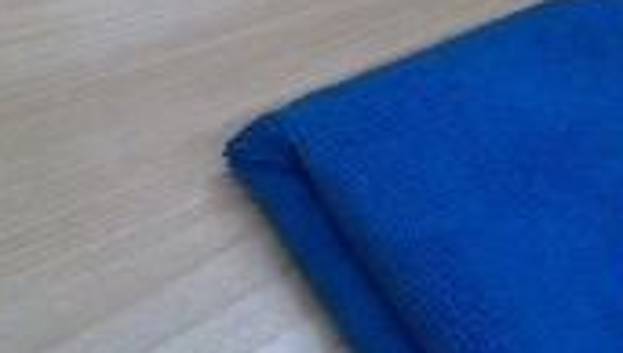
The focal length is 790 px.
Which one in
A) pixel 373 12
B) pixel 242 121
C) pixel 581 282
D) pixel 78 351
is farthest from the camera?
pixel 373 12

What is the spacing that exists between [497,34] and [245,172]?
0.248ft

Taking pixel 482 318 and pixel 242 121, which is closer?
pixel 482 318

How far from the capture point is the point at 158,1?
0.691 ft

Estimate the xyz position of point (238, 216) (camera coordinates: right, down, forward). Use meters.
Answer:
(-0.017, 0.009, 0.179)

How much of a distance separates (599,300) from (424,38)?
0.300 feet

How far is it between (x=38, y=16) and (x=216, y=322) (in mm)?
94

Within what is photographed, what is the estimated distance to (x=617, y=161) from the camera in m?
0.192

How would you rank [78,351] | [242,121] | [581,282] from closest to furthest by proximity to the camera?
[78,351], [581,282], [242,121]

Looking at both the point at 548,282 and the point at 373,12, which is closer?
the point at 548,282

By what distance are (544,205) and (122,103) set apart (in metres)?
0.099

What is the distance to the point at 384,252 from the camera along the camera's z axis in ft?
0.521

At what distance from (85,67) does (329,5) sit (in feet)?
0.246

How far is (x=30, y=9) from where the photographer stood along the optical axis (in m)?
0.197

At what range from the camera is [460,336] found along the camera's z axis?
153mm

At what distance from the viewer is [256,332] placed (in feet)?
0.539

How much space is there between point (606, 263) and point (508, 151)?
3.1cm

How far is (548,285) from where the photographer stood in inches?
6.60

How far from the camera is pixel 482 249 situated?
165mm

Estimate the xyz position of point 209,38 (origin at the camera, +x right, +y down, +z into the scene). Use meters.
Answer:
(-0.028, -0.037, 0.208)

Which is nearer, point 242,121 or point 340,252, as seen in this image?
point 340,252

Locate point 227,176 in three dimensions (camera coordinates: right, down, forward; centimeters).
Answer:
(-2.0, 0.0, 18.4)

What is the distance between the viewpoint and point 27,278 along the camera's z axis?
0.156m
